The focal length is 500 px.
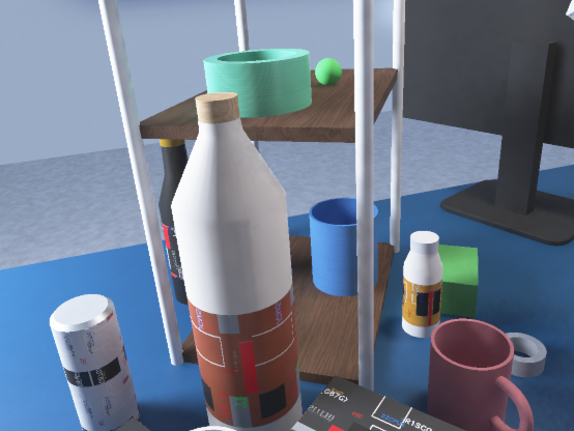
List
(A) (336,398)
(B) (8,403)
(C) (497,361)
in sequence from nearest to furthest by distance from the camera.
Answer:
(A) (336,398) < (C) (497,361) < (B) (8,403)

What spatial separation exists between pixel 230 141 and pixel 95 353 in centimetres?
22.5

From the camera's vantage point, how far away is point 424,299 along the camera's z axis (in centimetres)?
55.5

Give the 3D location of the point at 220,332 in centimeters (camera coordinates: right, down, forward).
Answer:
(-5.2, 9.0, 38.8)

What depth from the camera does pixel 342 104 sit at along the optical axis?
0.477 metres

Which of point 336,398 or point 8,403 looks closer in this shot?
point 336,398

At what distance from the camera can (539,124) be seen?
2.477 ft

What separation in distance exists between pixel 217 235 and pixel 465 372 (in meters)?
0.240

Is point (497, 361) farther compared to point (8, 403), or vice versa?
point (8, 403)

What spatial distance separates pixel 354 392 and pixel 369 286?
91 mm

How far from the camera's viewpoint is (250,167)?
1.169 ft

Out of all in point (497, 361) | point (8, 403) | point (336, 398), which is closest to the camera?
point (336, 398)

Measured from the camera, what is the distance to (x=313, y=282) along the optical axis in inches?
26.59

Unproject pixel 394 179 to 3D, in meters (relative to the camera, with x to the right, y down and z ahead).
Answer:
(0.152, -0.051, 0.708)

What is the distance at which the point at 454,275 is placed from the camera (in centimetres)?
60.5

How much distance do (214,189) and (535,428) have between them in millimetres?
361

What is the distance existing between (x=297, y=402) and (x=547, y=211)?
1.924 feet

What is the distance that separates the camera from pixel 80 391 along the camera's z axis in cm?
44.4

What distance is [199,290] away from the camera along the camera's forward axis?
0.380m

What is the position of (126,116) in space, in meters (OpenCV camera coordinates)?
(-0.143, -0.088, 0.445)

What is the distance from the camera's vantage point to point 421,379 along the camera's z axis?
0.518 m

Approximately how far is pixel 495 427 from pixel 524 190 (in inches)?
18.78
